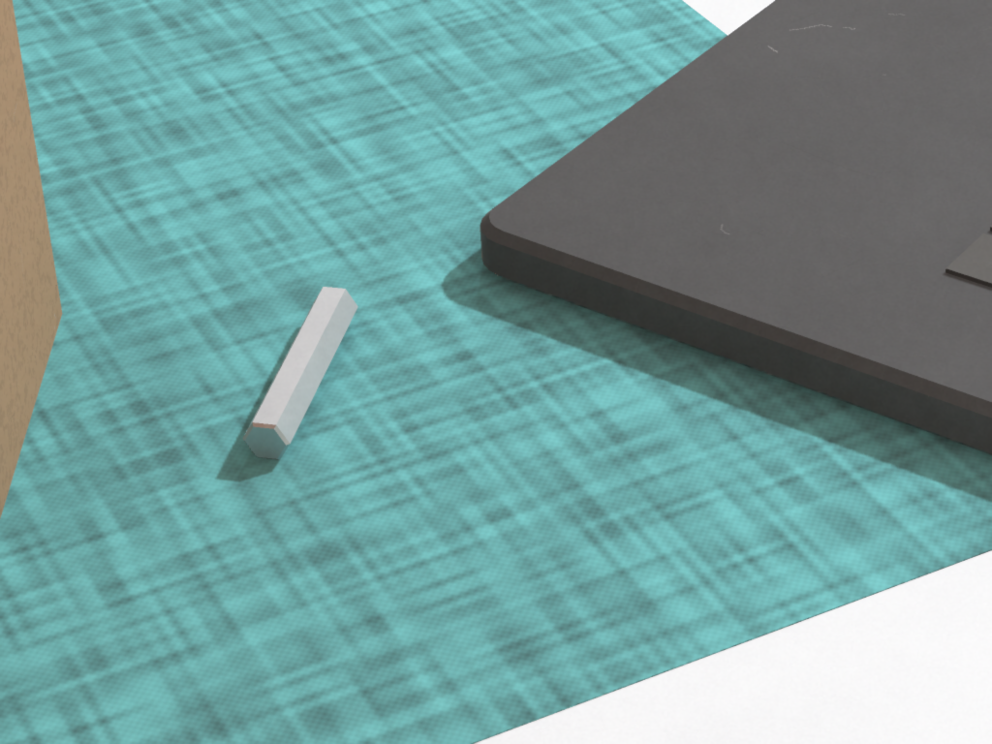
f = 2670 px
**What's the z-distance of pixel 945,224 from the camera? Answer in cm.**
55.4cm

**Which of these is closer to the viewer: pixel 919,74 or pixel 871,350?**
Pixel 871,350

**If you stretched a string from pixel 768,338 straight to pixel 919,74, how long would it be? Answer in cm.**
11.1cm

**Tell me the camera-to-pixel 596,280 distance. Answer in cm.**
54.7cm

